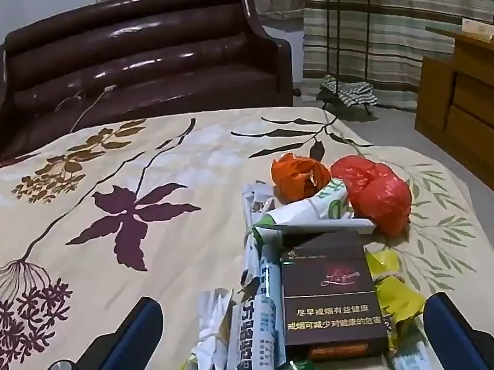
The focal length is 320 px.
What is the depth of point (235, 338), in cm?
16.1
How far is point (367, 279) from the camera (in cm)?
19.0
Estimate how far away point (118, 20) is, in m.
1.657
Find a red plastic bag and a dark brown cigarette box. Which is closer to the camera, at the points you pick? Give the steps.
Red plastic bag: at (379, 196), depth ≈ 24.0 cm
Dark brown cigarette box: at (332, 309), depth ≈ 17.3 cm
Comparison: 17.3 < 24.0
Closer to the camera: dark brown cigarette box
